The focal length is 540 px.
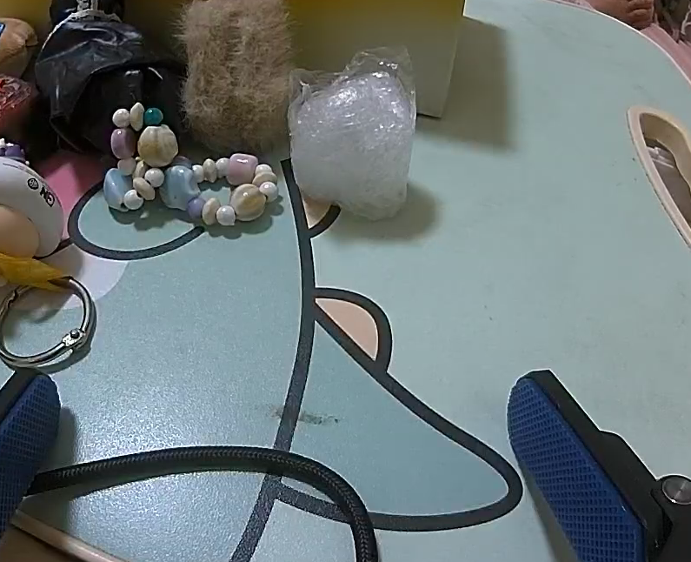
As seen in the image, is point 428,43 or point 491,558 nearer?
point 491,558

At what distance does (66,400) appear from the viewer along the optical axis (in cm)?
10.7

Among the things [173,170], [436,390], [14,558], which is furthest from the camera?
[173,170]

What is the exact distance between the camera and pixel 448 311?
0.440 ft

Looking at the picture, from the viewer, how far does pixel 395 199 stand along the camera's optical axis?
147 mm

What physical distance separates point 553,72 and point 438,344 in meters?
0.176

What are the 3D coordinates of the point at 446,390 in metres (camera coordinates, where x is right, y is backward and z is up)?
(0.023, -0.119, -0.025)

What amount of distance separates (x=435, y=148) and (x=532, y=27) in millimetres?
156

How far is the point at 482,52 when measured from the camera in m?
0.239

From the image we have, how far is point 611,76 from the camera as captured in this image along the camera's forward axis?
0.784ft

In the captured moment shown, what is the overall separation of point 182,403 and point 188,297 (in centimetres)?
3.0

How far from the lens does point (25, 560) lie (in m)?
0.082

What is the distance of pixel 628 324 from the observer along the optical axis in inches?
5.33

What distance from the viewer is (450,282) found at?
141mm

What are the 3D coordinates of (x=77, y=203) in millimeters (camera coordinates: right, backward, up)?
(-82, -148, 23)

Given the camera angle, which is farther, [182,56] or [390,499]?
[182,56]

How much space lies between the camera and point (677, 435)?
11.3 cm

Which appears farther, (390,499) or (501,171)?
(501,171)

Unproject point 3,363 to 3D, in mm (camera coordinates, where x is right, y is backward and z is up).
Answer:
(-82, -109, -22)

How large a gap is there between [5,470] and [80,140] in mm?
108

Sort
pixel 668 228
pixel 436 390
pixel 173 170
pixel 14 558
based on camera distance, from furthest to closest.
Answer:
pixel 668 228, pixel 173 170, pixel 436 390, pixel 14 558

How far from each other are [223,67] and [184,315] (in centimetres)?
7.6

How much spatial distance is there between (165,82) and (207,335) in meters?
0.079
